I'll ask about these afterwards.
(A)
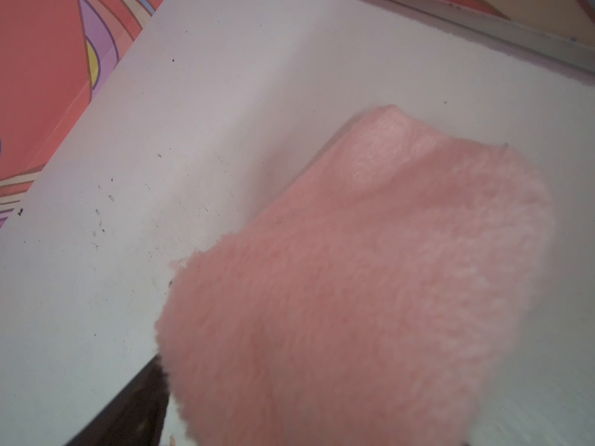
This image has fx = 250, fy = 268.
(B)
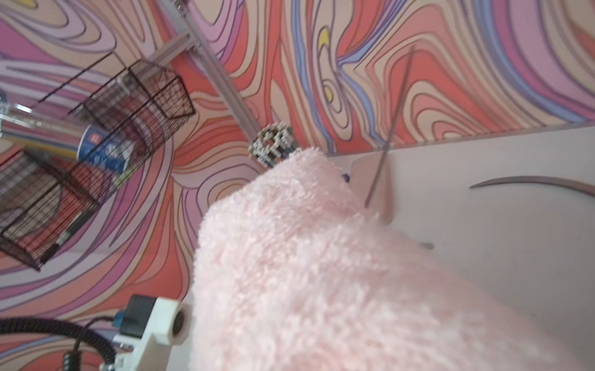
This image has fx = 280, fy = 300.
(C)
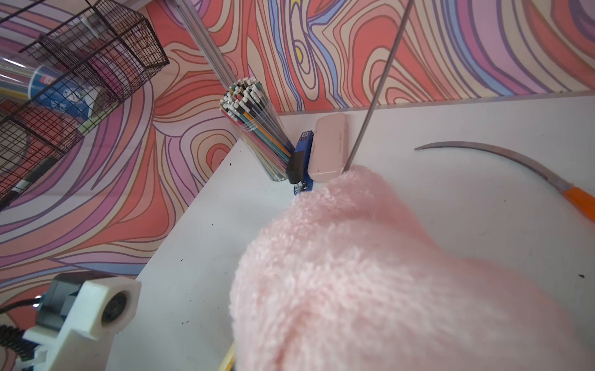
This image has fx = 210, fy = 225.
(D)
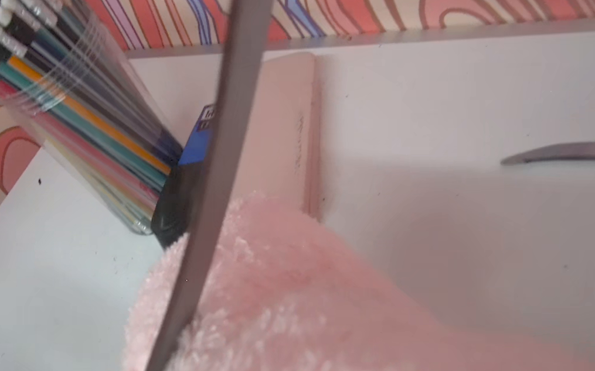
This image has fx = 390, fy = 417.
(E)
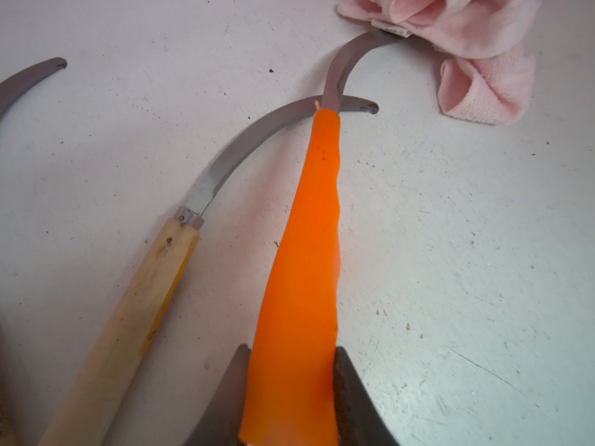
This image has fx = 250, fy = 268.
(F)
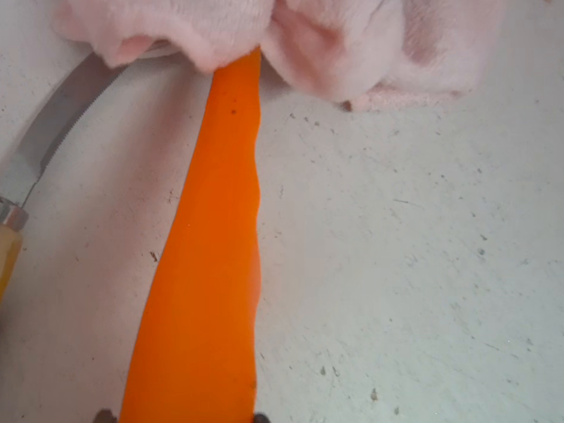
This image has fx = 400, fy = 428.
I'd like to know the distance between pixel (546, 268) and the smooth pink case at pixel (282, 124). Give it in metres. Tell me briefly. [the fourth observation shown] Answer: roughly 0.183 metres
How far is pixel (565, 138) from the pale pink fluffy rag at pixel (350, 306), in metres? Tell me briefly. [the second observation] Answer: It comes to 0.535 metres.
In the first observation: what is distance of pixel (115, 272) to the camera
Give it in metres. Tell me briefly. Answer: Somewhere near 0.224 metres.
